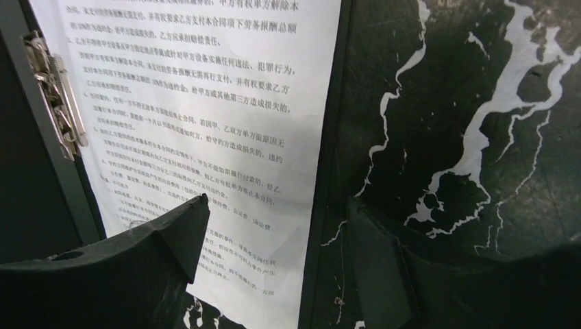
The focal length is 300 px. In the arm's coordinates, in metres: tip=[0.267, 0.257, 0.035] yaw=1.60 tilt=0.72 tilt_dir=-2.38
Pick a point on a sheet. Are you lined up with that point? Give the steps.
Sheet: pixel (200, 73)
Where the gripper would land if lowered vertically: (292, 190)
Gap right in the picture ≈ -0.056 m
Gap up in the picture ≈ 0.060 m
Picture right, in the arm's axes = (cos(yaw), sin(yaw)) = (cos(1.60), sin(1.60)) = (-0.029, 1.000)
Picture up, in the arm's axes = (-sin(yaw), cos(yaw)) = (-1.000, -0.029)
Move = gap right · picture right + gap up · picture up = -0.056 · (-0.029, 1.000) + 0.060 · (-1.000, -0.029) = (-0.058, -0.058) m
New position = tip + move = (0.267, 0.257) + (-0.058, -0.058) = (0.209, 0.199) m
Length of the move = √((-0.058)² + (-0.058)²) = 0.082 m
Lined up (within 0.02 m)? 0.082 ≥ 0.02, so no
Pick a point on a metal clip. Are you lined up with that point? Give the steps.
Metal clip: pixel (51, 75)
Where the gripper would land if lowered vertically: (292, 190)
Gap right in the picture ≈ -0.202 m
Gap up in the picture ≈ 0.056 m
Picture right, in the arm's axes = (cos(yaw), sin(yaw)) = (cos(1.60), sin(1.60)) = (-0.029, 1.000)
Picture up, in the arm's axes = (-sin(yaw), cos(yaw)) = (-1.000, -0.029)
Move = gap right · picture right + gap up · picture up = -0.202 · (-0.029, 1.000) + 0.056 · (-1.000, -0.029) = (-0.050, -0.204) m
New position = tip + move = (0.267, 0.257) + (-0.050, -0.204) = (0.217, 0.053) m
Length of the move = √((-0.050)² + (-0.204)²) = 0.210 m
Lined up (within 0.02 m)? 0.210 ≥ 0.02, so no
